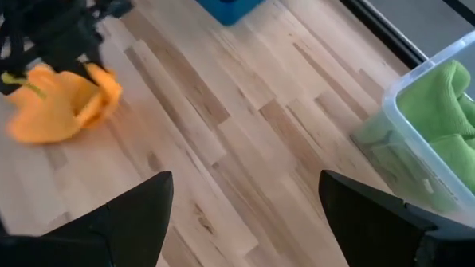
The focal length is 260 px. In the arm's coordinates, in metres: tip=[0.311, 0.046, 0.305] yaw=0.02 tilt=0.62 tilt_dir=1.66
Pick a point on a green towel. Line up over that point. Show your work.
Green towel: at (443, 101)
Spot straight below the gripper: (242, 200)
Error right in the image: about 0.258 m
Error up in the image: about 0.119 m
Image right, in the arm's axes = (cos(yaw), sin(yaw)) = (cos(0.02), sin(0.02)) = (1.000, 0.020)
Image up, in the arm's axes = (-sin(yaw), cos(yaw)) = (-0.020, 1.000)
Move = error right * image right + error up * image up = 0.258 * (1.000, 0.020) + 0.119 * (-0.020, 1.000) = (0.256, 0.124) m
Goal = tip + move = (0.311, 0.046) + (0.256, 0.124) = (0.567, 0.170) m
Distance to move = sqrt(0.256^2 + 0.124^2) = 0.284 m
Lined up to begin with (within 0.02 m)? 0.284 >= 0.02, so no
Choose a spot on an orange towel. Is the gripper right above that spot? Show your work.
Orange towel: at (57, 109)
Spot straight below the gripper: (242, 200)
Error right in the image: about -0.301 m
Error up in the image: about 0.144 m
Image right, in the arm's axes = (cos(yaw), sin(yaw)) = (cos(0.02), sin(0.02)) = (1.000, 0.020)
Image up, in the arm's axes = (-sin(yaw), cos(yaw)) = (-0.020, 1.000)
Move = error right * image right + error up * image up = -0.301 * (1.000, 0.020) + 0.144 * (-0.020, 1.000) = (-0.304, 0.138) m
Goal = tip + move = (0.311, 0.046) + (-0.304, 0.138) = (0.007, 0.184) m
Distance to move = sqrt((-0.304)^2 + 0.138^2) = 0.334 m
Lined up (within 0.02 m)? 0.334 >= 0.02, so no
